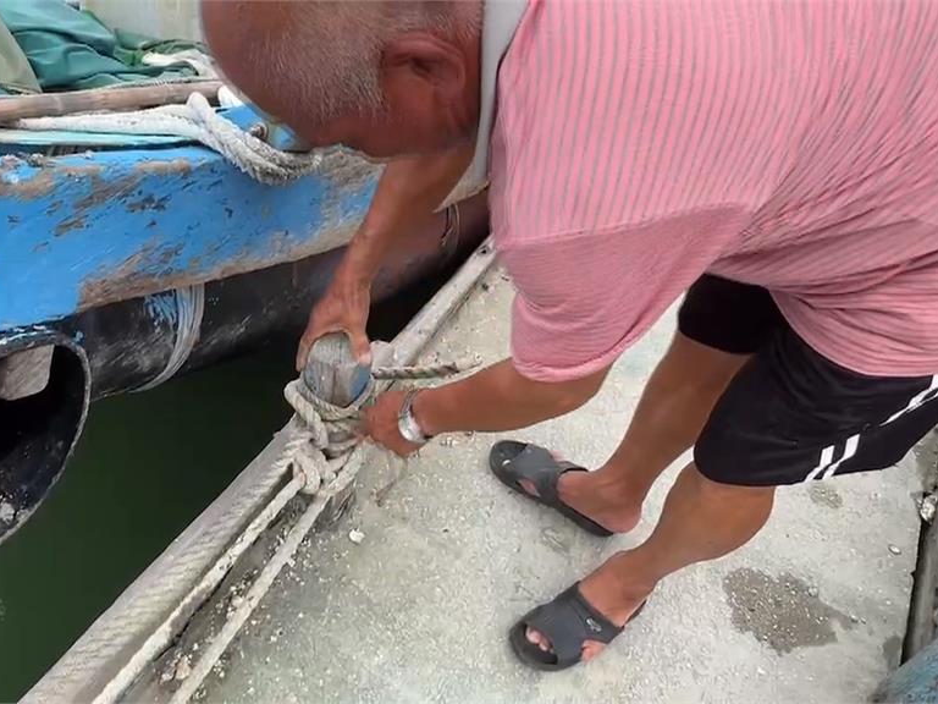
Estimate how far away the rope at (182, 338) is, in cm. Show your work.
Endpoints: (198, 284), (159, 384)
True size ≈ 26.7 cm
Apparent size = sqrt((198 - 159)^2 + (384 - 284)^2) = 107 px
Focal length ≈ 890 px
Distance from the camera = focal length * true size / apparent size = 890 * 26.7 / 107 = 222.1 cm
